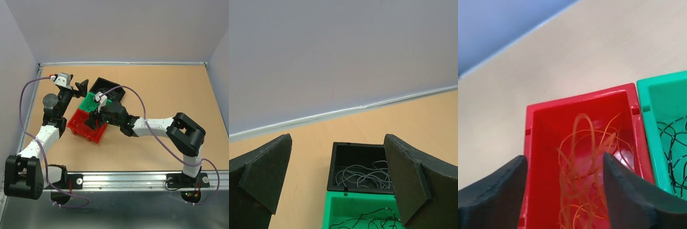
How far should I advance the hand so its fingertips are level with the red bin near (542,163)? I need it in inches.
approximately 2.0 in
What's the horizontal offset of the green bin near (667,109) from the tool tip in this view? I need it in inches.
right: 4.3 in
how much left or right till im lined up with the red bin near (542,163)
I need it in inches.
left: 1.0 in
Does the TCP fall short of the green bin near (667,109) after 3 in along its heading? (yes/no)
yes
